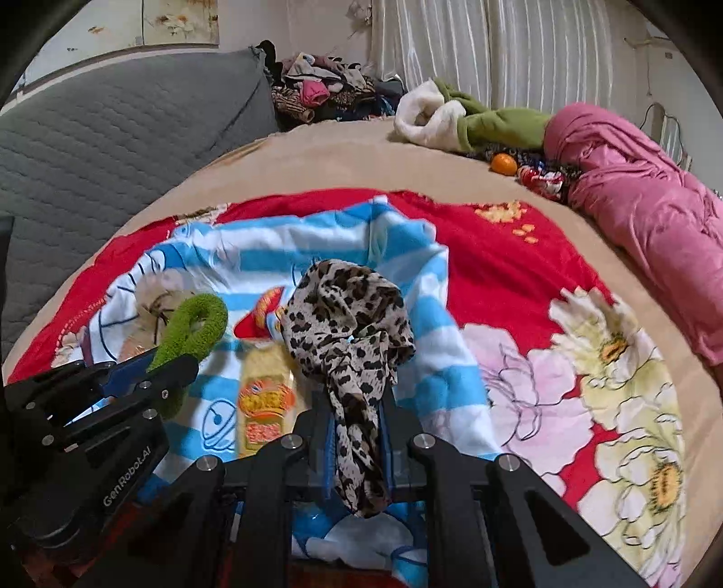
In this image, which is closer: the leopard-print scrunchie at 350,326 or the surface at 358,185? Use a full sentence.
When the leopard-print scrunchie at 350,326 and the surface at 358,185 are compared by distance to the camera, the closer is the leopard-print scrunchie at 350,326.
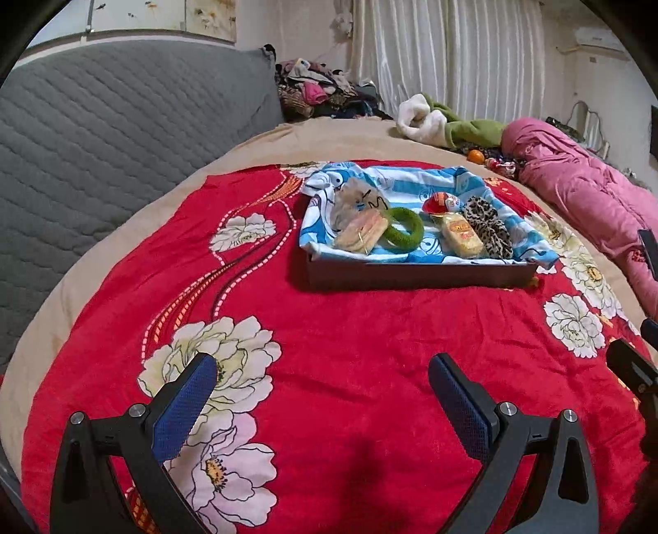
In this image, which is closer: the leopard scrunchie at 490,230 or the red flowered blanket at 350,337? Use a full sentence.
When the leopard scrunchie at 490,230 and the red flowered blanket at 350,337 are compared by distance to the camera, the closer is the red flowered blanket.
